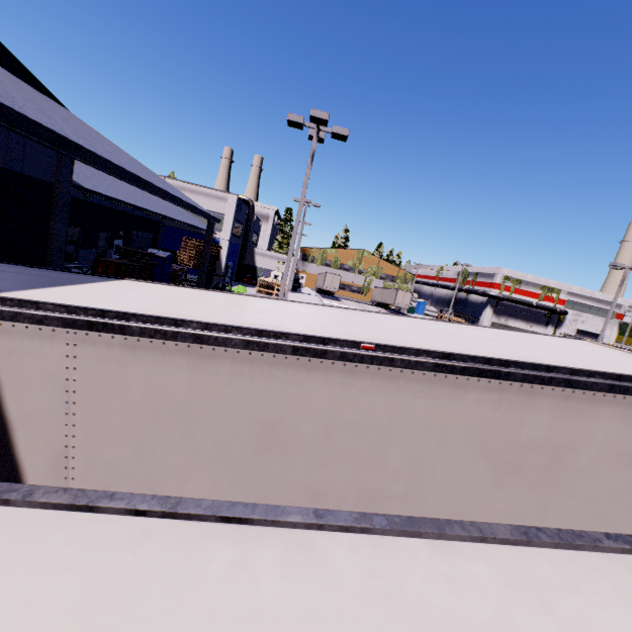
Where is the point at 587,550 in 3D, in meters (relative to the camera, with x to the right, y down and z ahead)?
(0.83, 0.72, 0.98)

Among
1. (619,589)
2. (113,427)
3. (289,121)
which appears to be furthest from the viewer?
(289,121)

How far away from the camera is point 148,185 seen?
22.9 ft

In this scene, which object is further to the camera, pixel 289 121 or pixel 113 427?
pixel 289 121

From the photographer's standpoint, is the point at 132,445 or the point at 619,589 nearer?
the point at 619,589

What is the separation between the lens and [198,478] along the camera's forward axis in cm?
343

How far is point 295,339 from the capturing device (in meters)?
3.28

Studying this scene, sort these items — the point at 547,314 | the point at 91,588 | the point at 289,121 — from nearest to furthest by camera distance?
the point at 91,588 → the point at 289,121 → the point at 547,314

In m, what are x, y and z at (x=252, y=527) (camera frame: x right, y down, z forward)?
(-0.18, 0.59, 0.90)

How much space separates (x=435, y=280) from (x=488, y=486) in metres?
74.3

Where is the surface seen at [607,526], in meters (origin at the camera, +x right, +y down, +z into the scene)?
(3.46, 2.50, 3.81)

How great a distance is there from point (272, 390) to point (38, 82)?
14313mm

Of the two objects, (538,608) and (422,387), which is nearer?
(538,608)

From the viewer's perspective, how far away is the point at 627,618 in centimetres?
79

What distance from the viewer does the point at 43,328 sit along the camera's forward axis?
3.09 m

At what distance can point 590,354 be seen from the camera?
15.3 feet

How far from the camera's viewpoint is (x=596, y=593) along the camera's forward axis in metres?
0.84

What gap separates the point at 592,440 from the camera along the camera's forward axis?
3.61 m

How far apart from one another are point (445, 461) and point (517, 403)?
100 centimetres

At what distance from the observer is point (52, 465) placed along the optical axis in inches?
131

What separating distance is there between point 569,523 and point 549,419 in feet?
4.57

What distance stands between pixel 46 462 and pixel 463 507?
451 cm

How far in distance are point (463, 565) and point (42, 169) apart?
52.6ft
